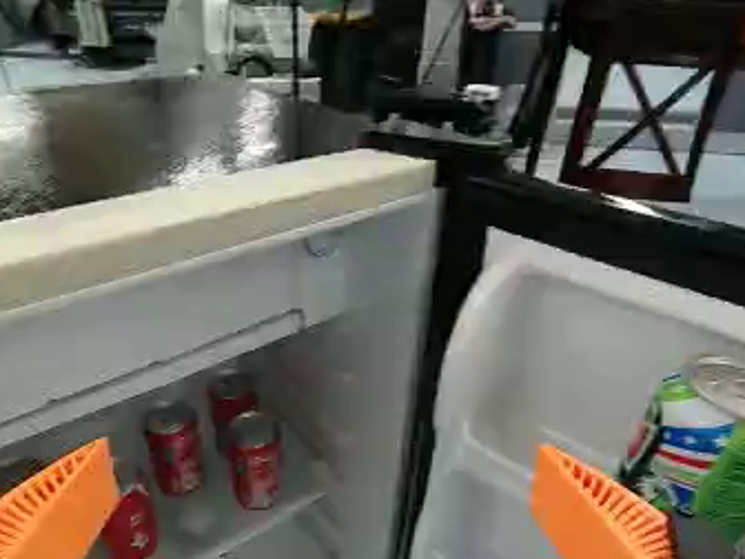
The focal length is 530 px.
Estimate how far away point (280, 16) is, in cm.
235.0
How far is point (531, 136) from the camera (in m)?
2.398
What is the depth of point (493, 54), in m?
2.714
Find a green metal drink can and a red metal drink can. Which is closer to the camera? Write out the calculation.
Green metal drink can: pixel (719, 442), depth ≈ 24.6 cm
Red metal drink can: pixel (171, 435), depth ≈ 56.1 cm
Comparison: 24.6 < 56.1
Answer: green metal drink can
